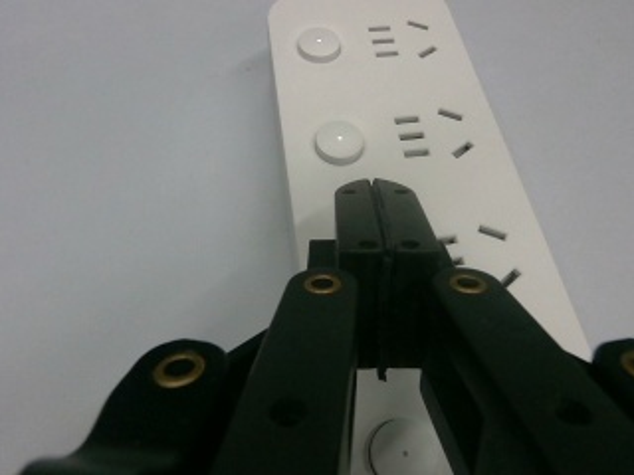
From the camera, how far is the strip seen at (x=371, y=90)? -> approximately 142 mm
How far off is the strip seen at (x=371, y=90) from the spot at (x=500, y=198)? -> approximately 55 mm
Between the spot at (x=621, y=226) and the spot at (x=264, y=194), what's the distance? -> approximately 131 mm
